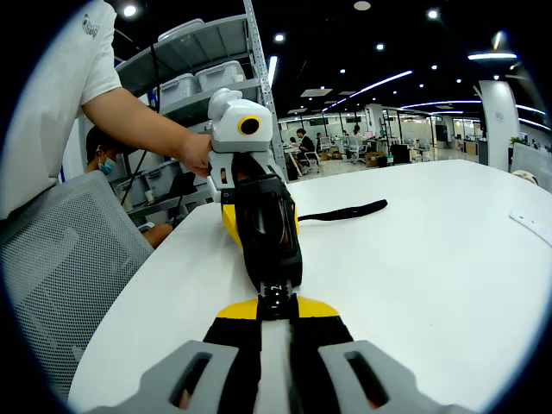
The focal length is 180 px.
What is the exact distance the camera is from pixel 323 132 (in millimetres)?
5351

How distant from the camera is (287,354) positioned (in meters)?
0.08

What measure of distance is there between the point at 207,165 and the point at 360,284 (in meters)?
0.24

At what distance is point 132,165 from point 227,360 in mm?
2013

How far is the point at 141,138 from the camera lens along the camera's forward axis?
234mm

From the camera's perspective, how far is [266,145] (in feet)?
0.76

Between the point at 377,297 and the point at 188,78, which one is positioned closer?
the point at 377,297

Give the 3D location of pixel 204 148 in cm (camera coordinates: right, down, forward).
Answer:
(-11.1, -9.7, 24.5)

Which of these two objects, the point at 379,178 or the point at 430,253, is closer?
the point at 430,253

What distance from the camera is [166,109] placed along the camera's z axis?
2.447 ft

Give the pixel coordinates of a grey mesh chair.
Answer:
(69, 259)

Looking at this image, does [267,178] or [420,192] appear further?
[420,192]

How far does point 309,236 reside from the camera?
0.21 m

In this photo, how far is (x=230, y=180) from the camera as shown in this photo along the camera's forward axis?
8.22 inches

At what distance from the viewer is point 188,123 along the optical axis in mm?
1203

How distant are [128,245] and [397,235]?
0.38 m

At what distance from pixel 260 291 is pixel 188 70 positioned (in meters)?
1.80

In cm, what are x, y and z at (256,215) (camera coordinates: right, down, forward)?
(-1.6, 0.1, 13.0)
